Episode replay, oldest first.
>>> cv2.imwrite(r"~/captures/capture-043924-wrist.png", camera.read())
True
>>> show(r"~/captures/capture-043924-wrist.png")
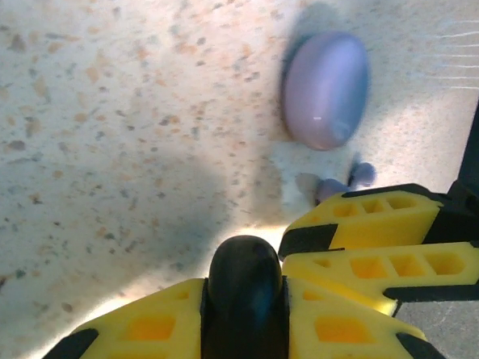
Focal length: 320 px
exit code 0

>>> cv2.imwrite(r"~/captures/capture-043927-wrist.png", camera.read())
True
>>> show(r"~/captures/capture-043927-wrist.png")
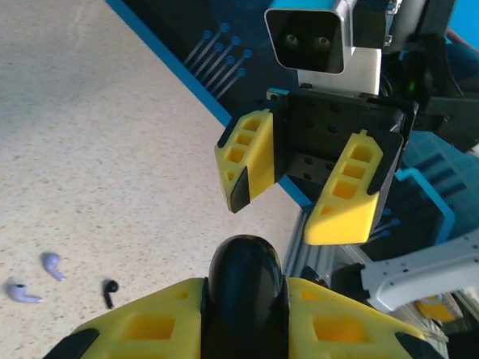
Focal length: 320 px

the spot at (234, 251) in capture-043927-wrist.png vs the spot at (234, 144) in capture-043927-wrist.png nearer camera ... The spot at (234, 251) in capture-043927-wrist.png
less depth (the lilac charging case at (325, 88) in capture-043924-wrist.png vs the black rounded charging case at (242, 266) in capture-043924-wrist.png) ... The black rounded charging case
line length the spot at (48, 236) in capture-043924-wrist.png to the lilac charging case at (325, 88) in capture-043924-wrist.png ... 10 centimeters
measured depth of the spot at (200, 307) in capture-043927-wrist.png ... 7 centimeters
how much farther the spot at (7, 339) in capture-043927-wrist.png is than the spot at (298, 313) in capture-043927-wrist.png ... 22 centimeters
